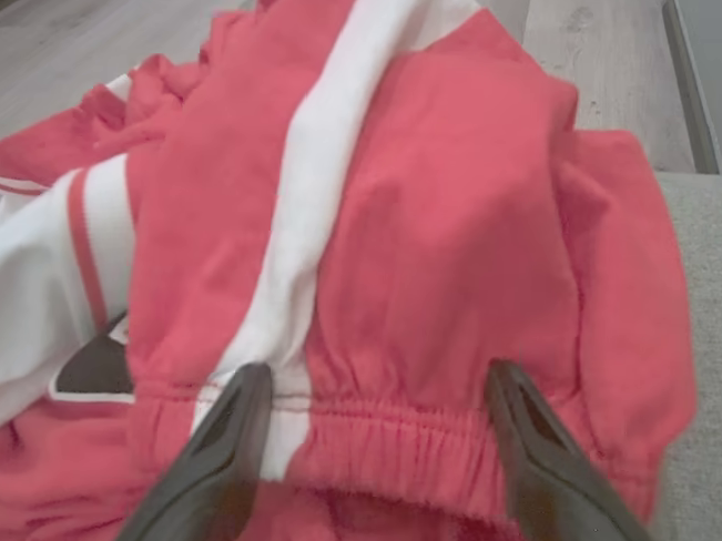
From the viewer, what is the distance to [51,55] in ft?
5.05

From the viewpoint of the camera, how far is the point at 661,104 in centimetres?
100.6

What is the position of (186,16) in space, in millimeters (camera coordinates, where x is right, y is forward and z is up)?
(-494, 1635, 721)

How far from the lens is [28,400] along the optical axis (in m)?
0.14

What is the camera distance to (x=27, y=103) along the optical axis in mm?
1338

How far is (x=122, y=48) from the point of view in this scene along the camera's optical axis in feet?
4.97

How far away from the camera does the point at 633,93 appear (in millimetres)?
1040

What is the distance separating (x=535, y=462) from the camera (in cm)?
7.7

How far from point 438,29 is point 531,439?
0.378ft

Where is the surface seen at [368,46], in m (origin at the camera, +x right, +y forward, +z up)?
(0.002, 0.139, 0.055)

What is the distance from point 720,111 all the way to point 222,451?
80.5cm

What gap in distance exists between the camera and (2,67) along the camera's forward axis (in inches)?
60.43

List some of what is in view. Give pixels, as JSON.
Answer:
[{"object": "garment", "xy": [443, 222]}]

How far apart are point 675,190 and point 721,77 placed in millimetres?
603

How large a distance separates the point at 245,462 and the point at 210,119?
0.09 metres
